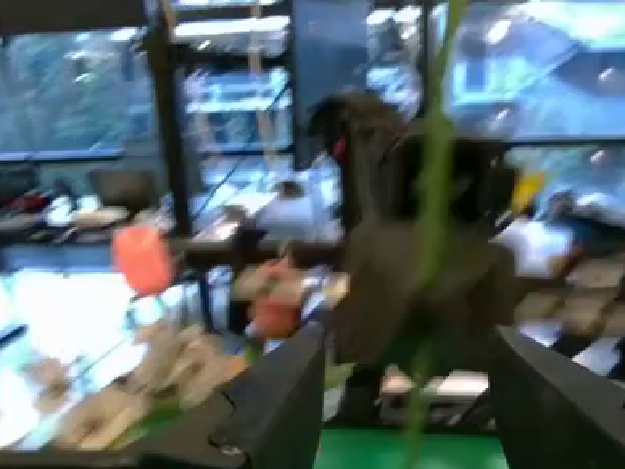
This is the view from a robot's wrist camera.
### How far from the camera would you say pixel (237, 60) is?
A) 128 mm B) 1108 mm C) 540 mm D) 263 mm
B

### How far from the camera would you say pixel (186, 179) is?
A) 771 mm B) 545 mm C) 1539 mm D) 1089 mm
D

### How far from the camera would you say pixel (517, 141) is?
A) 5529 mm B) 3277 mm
B

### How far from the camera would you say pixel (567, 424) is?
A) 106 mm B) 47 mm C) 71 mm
C

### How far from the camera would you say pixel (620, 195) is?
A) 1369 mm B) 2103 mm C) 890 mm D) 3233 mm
D

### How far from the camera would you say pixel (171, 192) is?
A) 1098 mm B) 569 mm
A

